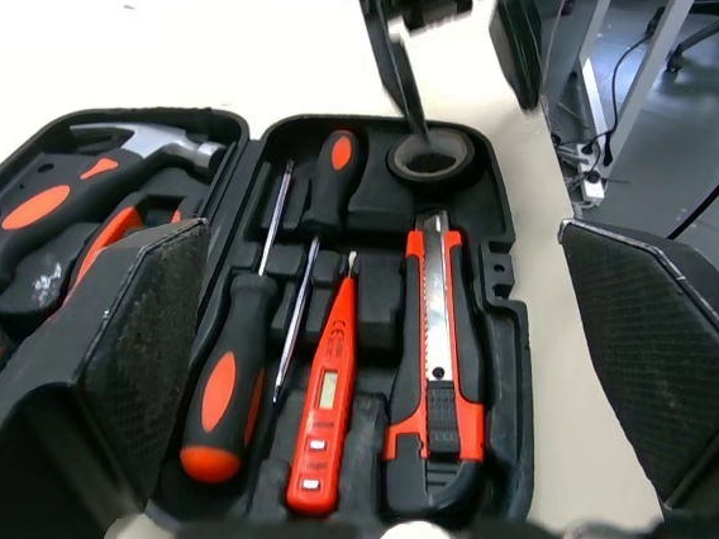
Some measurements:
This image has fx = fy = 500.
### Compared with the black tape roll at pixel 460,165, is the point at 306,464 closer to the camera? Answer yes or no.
yes

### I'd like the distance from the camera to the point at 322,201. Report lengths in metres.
0.273

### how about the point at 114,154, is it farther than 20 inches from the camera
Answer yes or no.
no

